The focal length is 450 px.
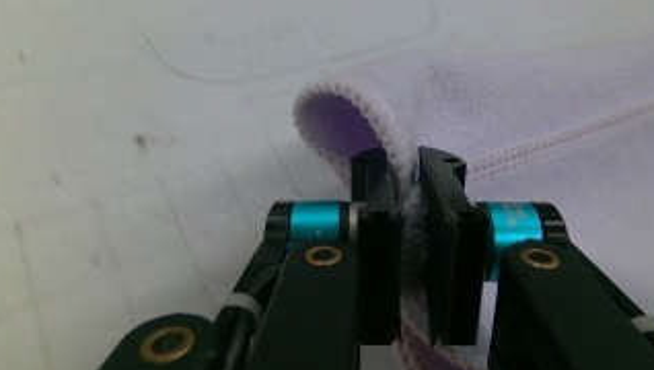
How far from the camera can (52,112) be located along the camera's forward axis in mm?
156

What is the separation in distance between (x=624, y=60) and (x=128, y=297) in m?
0.227

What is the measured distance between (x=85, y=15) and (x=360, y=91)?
0.141 m

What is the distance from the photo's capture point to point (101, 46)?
0.177m

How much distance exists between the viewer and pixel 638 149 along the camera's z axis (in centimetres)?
18.8

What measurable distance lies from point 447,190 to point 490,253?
0.014 metres

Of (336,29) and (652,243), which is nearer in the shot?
(652,243)

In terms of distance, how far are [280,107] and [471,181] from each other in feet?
0.257

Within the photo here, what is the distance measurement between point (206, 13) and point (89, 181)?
3.71 inches

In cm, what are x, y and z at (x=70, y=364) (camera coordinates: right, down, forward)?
(-6.3, 4.4, 11.7)

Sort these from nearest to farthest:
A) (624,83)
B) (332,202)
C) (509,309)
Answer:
(509,309) → (332,202) → (624,83)

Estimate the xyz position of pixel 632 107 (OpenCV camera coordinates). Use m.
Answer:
(0.142, -0.036, 0.195)

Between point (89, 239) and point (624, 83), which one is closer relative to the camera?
point (89, 239)

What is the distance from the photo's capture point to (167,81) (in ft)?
0.567

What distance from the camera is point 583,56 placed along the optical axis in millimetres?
194

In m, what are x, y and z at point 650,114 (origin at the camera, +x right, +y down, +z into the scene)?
(0.154, -0.034, 0.199)

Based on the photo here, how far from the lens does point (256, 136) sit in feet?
0.543

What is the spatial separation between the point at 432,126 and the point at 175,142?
0.091m

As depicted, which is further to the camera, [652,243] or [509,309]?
[652,243]

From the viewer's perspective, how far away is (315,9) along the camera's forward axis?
21.4 centimetres

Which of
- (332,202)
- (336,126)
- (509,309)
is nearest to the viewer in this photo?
(509,309)

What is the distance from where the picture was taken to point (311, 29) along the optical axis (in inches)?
8.07

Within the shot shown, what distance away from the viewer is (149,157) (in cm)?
15.3
